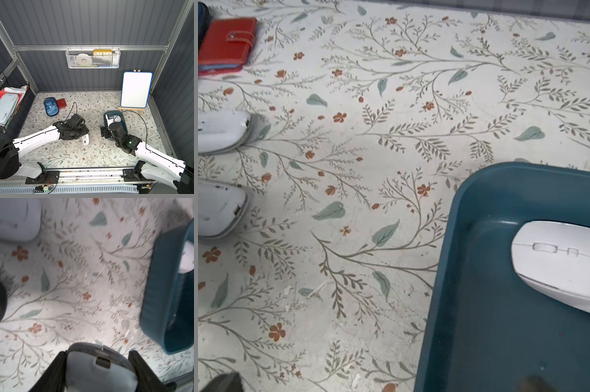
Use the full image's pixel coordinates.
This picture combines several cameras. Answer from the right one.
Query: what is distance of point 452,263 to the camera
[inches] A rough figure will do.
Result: I'd estimate 10 in.
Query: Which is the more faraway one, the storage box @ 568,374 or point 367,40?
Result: Point 367,40.
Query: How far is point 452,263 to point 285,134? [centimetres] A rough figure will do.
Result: 26 cm or so.
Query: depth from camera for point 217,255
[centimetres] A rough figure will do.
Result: 33 cm or so.
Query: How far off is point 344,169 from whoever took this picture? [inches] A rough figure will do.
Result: The camera is 15 in from point 344,169.
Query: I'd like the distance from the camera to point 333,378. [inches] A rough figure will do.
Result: Maybe 10 in.
